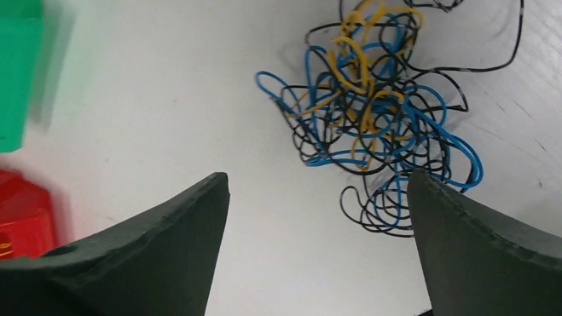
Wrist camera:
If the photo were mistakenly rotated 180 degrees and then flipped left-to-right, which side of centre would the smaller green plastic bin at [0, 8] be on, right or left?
left
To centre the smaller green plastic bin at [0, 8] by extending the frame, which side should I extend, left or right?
left
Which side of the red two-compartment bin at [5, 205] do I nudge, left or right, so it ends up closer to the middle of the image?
left
